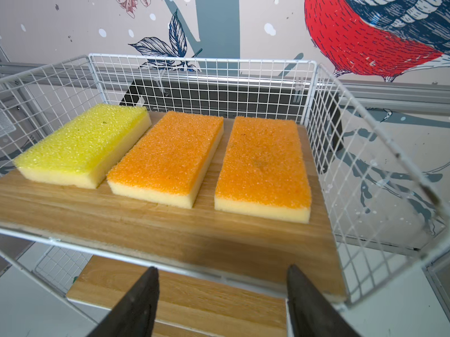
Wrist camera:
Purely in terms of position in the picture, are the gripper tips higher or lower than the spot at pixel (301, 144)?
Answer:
Lower.
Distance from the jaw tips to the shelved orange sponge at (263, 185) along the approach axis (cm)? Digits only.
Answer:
5.7
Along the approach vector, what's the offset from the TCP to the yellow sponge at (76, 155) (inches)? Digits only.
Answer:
3.6
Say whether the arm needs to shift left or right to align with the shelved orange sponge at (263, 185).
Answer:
right
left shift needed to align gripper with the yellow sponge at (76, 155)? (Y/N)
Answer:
Y.
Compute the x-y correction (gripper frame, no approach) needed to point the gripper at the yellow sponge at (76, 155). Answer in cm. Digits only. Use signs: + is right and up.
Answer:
-12.7, 2.0
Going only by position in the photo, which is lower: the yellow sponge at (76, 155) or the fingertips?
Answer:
The fingertips.
